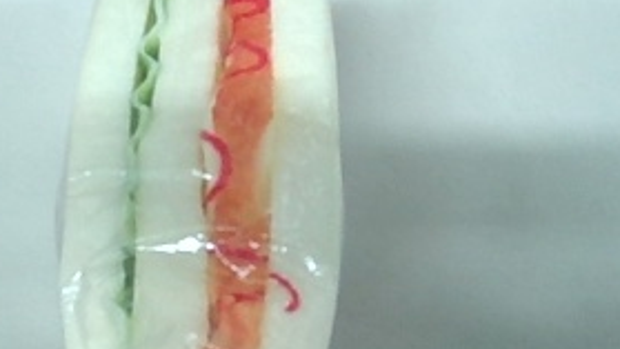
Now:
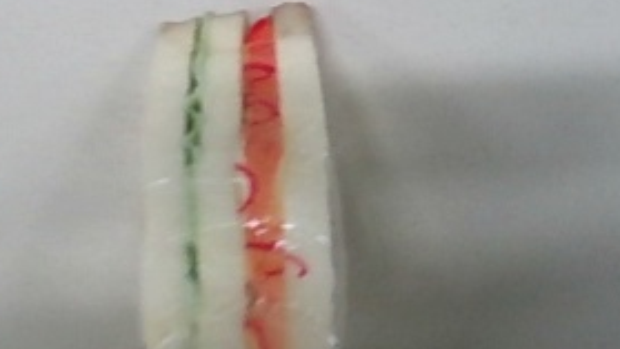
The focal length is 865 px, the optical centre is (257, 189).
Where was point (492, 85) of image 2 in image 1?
[610, 142]
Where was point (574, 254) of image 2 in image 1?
out of view
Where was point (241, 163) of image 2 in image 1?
moved
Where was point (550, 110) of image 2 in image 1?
out of view
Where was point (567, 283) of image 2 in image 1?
out of view
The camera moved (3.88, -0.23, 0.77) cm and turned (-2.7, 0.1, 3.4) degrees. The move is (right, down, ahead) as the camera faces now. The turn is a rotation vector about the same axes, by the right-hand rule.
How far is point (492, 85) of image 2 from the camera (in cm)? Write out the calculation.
In image 1: (610, 142)
Lens distortion: small
With the camera's turn undone = (610, 142) rotated by (2.7, -0.1, -3.4) degrees = (605, 80)
Shift in x = 605 - 492 = 113 px
Pixels from centre = 605 - 257 = 348 px
Depth = (focal length * move right - pixels from centre * move ahead) / shift = (865 * 3.88 - 348 * 0.77) / 113 = (3356.2 - 267.96) / 113 = 3088.24 / 113 = 27.3 cm
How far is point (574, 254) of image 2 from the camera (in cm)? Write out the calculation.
In image 1: out of view, so can't triangulate
Depth by eye ~ 28.2 cm
